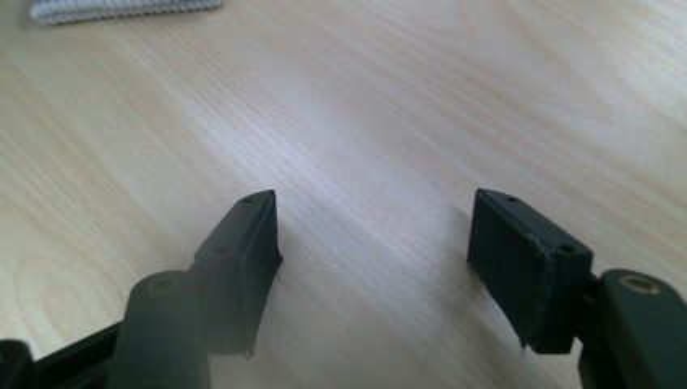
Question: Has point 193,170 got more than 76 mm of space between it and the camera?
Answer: Yes.

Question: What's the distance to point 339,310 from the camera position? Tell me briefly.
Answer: That's 104 mm.

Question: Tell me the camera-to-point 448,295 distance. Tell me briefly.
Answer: Maybe 105 mm.

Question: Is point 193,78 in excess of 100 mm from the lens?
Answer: Yes.

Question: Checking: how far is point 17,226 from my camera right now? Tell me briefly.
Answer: About 113 mm from the camera.

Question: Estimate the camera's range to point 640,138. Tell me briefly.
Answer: Approximately 119 mm.

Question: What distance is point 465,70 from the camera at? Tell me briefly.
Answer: The depth is 129 mm.

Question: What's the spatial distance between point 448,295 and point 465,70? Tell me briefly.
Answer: Somewhere around 81 mm.

